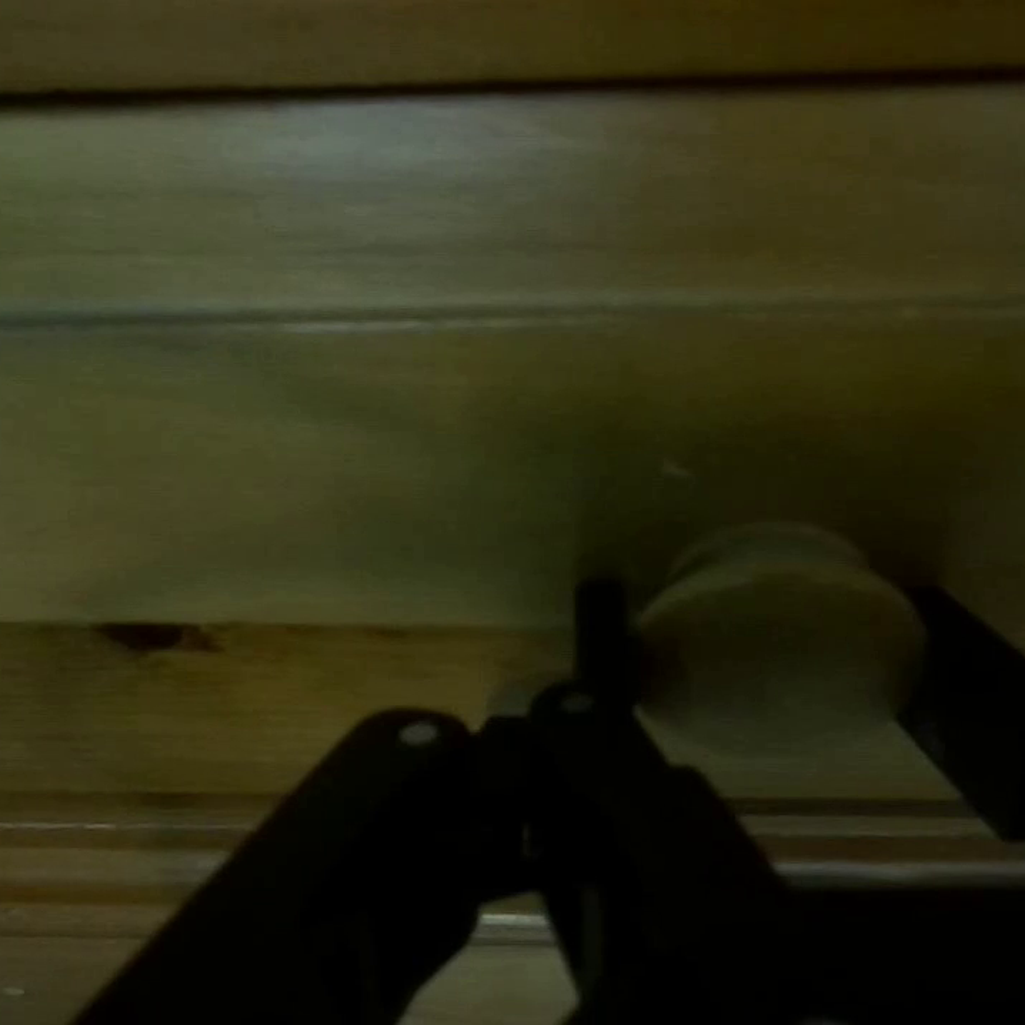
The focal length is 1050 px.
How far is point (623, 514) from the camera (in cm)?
14.7
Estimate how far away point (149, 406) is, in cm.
13.9
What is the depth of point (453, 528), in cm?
15.0
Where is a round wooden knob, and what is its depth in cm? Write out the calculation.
Location: (778, 683)
Edge pixels: (633, 640), (924, 640)
Apparent span = 924 - 633 = 291 px
True span ≈ 3.9 cm
Depth = focal length * true span / apparent span = 1050 * 3.9 / 291 = 14.1 cm
